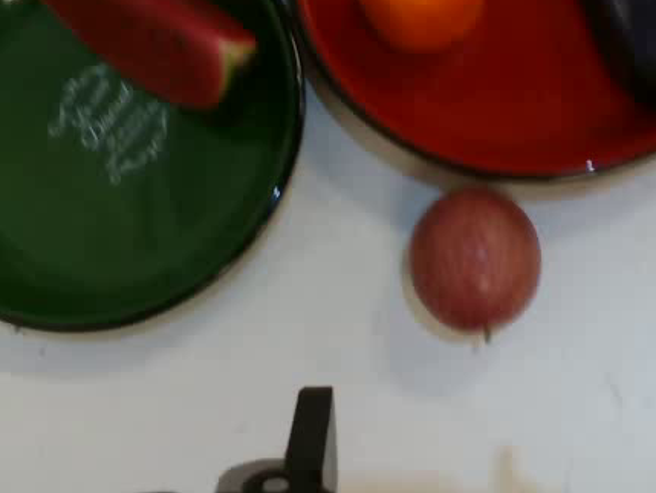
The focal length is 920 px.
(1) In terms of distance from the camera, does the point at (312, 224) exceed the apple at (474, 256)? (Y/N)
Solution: Y
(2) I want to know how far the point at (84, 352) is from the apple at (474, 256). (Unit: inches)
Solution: About 8.2 in.
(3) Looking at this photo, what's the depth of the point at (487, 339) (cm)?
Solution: The camera is 42.7 cm from the point at (487, 339).
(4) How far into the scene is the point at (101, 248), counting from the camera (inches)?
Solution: That's 18.9 in.
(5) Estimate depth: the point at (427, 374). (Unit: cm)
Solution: Approximately 44.8 cm.
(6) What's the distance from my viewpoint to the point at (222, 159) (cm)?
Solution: 47.8 cm.
